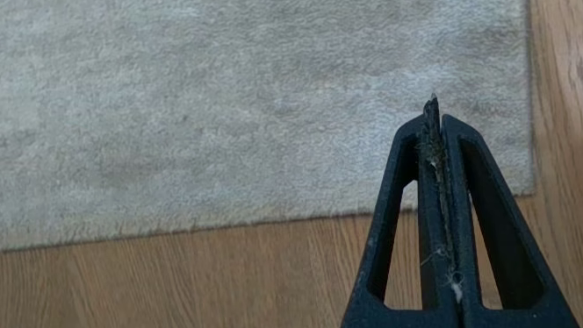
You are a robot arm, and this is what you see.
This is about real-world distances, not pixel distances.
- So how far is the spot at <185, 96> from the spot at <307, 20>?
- 14.3 cm
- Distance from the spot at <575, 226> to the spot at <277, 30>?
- 35.4 cm
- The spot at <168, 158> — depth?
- 59.5 cm
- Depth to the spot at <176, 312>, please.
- 62.1 cm
